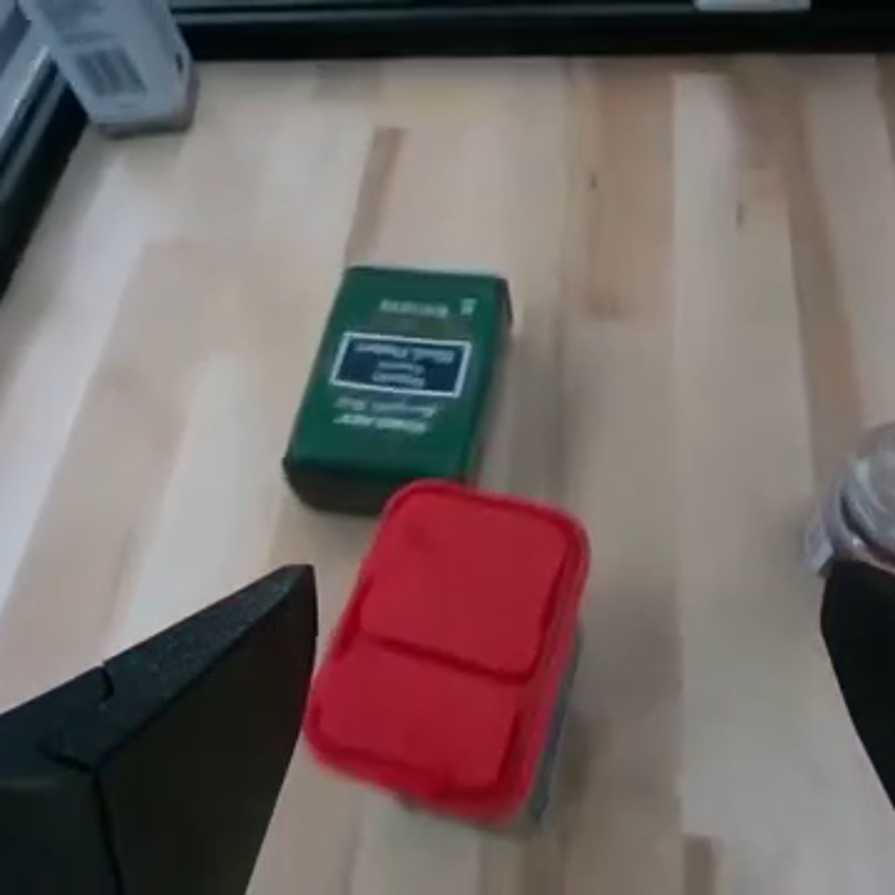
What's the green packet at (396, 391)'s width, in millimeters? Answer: about 58 millimeters
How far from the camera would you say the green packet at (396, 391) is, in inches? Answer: about 10.0 inches
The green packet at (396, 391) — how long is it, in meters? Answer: about 0.085 meters
